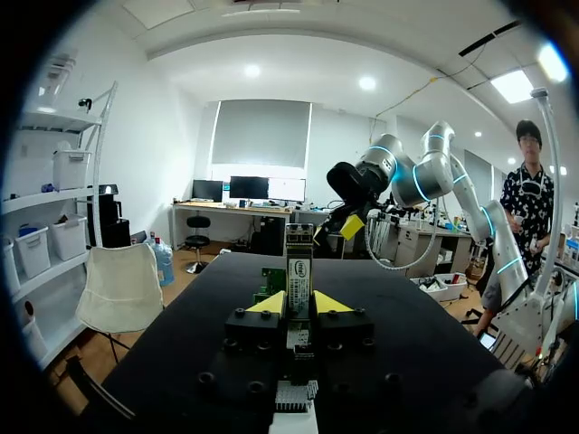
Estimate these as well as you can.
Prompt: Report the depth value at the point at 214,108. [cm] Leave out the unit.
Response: 276.7

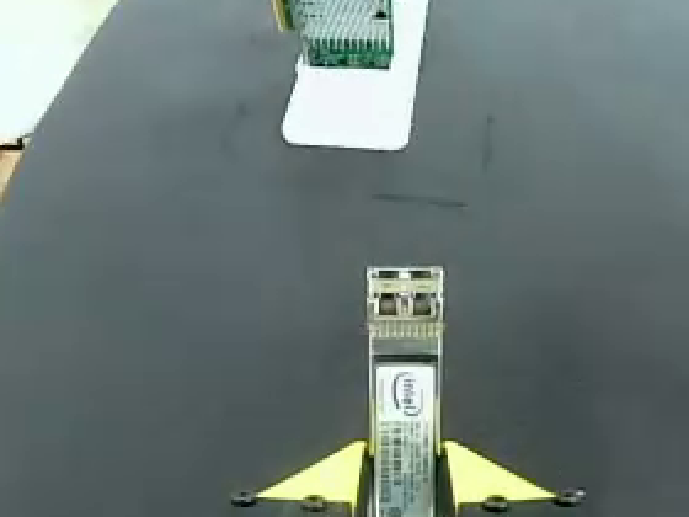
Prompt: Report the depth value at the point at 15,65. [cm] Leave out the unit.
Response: 102.9

